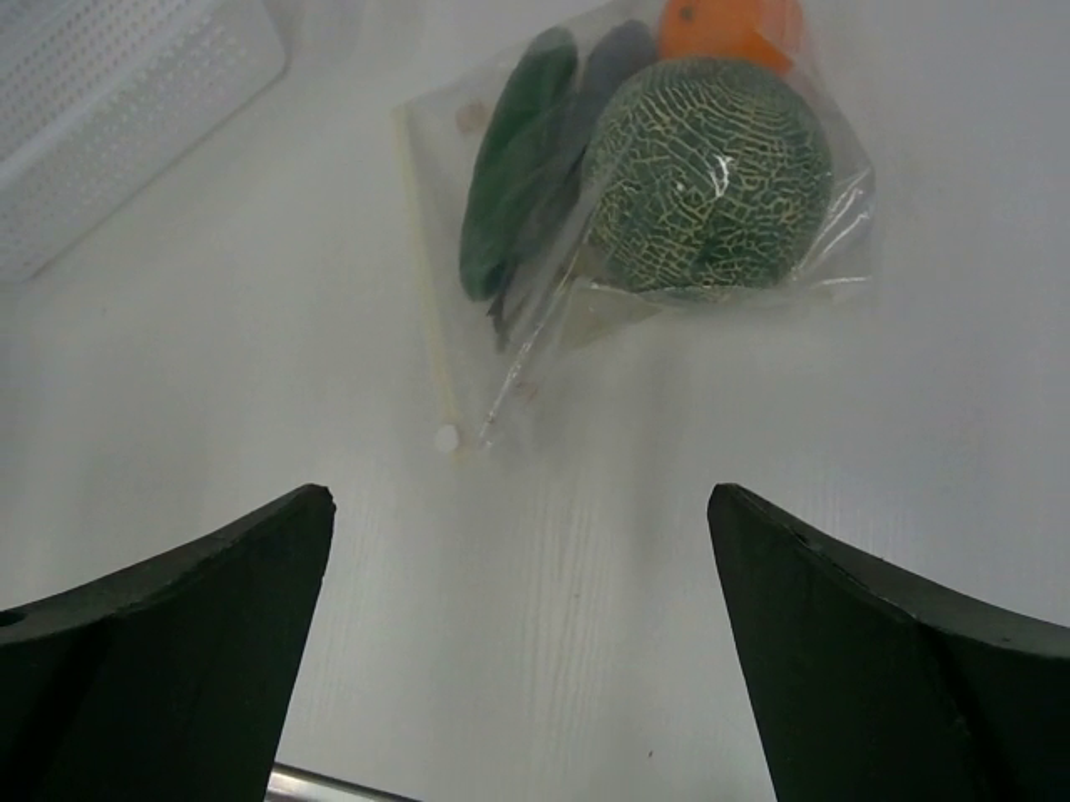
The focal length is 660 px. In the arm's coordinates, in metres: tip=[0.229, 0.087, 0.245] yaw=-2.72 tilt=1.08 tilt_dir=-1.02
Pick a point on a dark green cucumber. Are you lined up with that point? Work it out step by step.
Dark green cucumber: at (522, 132)
Where the gripper would land if lowered vertically: (620, 520)
Gap right in the image ≈ -0.043 m
Gap up in the image ≈ 0.209 m
Image right, in the arm's axes = (cos(yaw), sin(yaw)) = (cos(-2.72), sin(-2.72)) = (-0.912, -0.409)
Image up, in the arm's axes = (-sin(yaw), cos(yaw)) = (0.409, -0.912)
Move = gap right × image right + gap up × image up = -0.043 × (-0.912, -0.409) + 0.209 × (0.409, -0.912) = (0.125, -0.173) m
New position = tip + move = (0.229, 0.087) + (0.125, -0.173) = (0.354, -0.086) m
Length of the move = √(0.125² + (-0.173)²) = 0.213 m
Lined up (within 0.02 m)? 0.213 ≥ 0.02, so no
